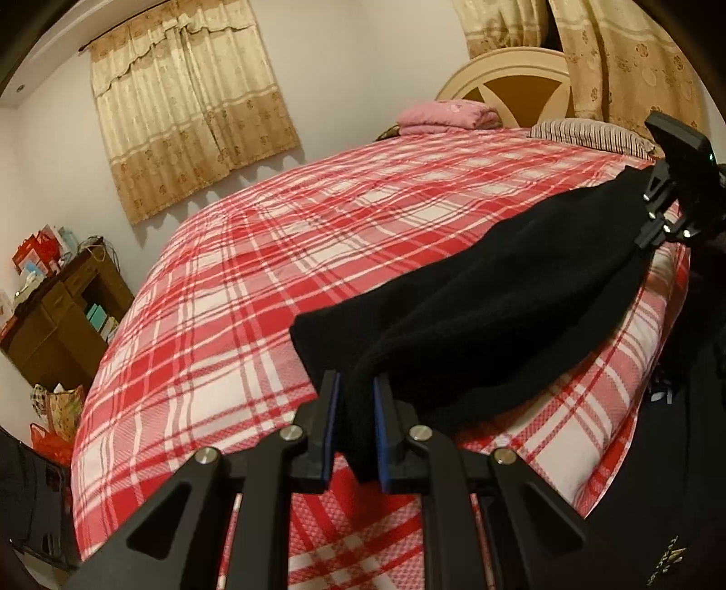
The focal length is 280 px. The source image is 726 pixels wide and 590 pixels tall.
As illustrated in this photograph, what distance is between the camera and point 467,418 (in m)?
0.13

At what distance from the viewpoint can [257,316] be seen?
25.2 centimetres

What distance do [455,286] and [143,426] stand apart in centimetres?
25.9

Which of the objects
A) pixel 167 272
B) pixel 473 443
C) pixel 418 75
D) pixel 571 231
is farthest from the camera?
pixel 418 75

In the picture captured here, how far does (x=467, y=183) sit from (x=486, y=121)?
1216 millimetres

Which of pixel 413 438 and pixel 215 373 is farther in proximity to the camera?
pixel 215 373

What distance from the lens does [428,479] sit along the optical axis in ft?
0.20

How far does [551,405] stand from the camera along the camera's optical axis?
0.13 meters

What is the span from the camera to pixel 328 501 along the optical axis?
0.11 m

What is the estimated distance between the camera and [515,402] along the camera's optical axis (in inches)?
4.93

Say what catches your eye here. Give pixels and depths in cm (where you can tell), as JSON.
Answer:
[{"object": "folded pink cloth", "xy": [447, 115], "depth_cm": 121.8}, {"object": "red plaid bed", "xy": [272, 272], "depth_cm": 33.5}, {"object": "striped pillow", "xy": [590, 134]}, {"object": "headboard", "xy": [512, 68]}, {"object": "wooden cabinet", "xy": [59, 317]}]

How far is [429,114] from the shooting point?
51.23 inches

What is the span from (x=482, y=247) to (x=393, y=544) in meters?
0.26

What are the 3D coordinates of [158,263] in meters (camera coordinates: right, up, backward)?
(-0.525, 0.125, -0.600)

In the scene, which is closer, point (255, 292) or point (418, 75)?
point (255, 292)

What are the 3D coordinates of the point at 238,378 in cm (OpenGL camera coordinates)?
(-8.3, -4.9, -18.3)

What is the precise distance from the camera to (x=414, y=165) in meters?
0.68

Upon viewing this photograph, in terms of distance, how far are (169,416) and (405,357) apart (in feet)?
0.57
